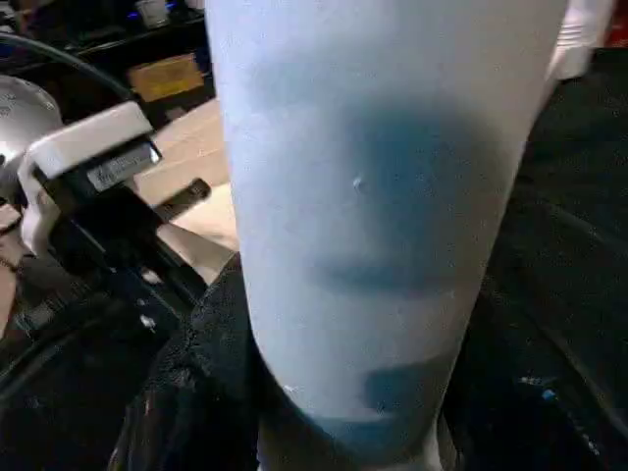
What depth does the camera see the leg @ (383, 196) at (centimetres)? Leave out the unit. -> 5
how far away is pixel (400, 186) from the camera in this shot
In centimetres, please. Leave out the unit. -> 5
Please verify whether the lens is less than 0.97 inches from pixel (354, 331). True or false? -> False.
